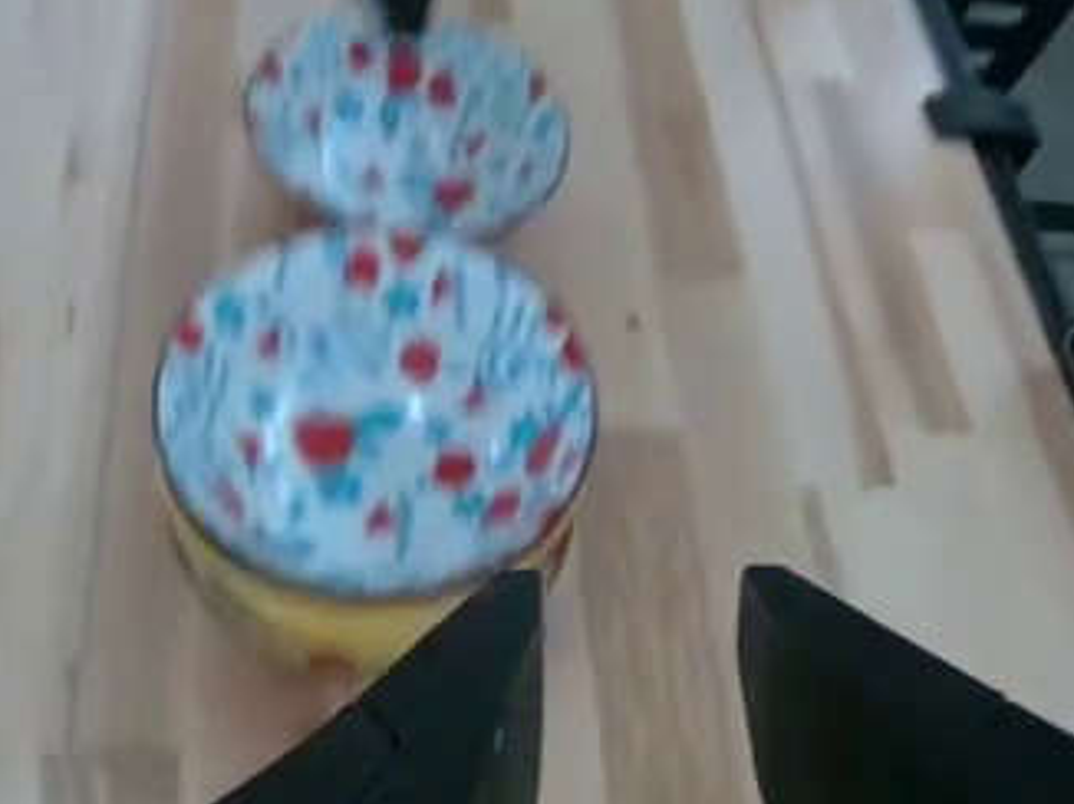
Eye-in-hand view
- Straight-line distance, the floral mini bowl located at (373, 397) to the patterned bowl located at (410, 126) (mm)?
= 159
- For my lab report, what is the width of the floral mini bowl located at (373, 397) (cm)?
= 11.8
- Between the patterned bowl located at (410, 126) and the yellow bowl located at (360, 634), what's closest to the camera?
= yellow bowl
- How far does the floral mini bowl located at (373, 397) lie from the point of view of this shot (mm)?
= 342
